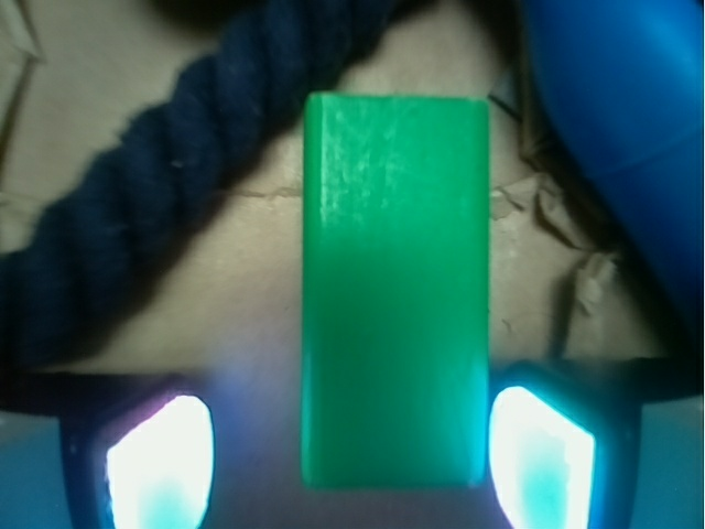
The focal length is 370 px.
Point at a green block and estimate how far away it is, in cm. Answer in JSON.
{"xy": [397, 291], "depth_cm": 5.5}
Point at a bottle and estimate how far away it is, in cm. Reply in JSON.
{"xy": [628, 89], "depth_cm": 4.7}
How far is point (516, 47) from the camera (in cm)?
7.0
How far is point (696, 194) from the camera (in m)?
0.05
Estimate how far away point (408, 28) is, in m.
0.07
